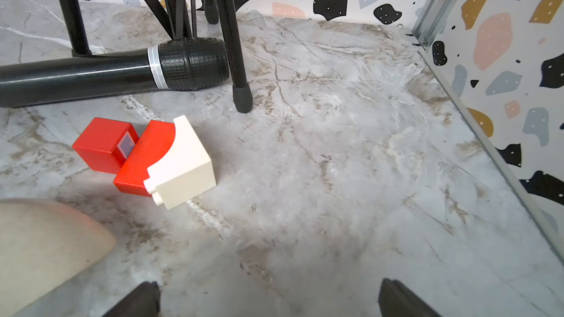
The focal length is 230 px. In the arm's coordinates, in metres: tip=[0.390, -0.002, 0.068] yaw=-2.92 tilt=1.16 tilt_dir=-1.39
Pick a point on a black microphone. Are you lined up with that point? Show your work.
Black microphone: at (185, 64)
Spot straight below the gripper: (266, 314)
Error right in the picture ≈ -0.079 m
Error up in the picture ≈ 0.175 m
Picture right, in the arm's axes = (cos(yaw), sin(yaw)) = (cos(-2.92), sin(-2.92)) = (-0.976, -0.220)
Picture up, in the arm's axes = (-sin(yaw), cos(yaw)) = (0.220, -0.976)
Move = error right × picture right + error up × picture up = -0.079 × (-0.976, -0.220) + 0.175 × (0.220, -0.976) = (0.116, -0.153) m
Target = tip + move = (0.390, -0.002) + (0.116, -0.153) = (0.506, -0.155) m
Length of the move = √(0.116² + (-0.153)²) = 0.192 m
Lined up (within 0.02 m)? 0.192 ≥ 0.02, so no
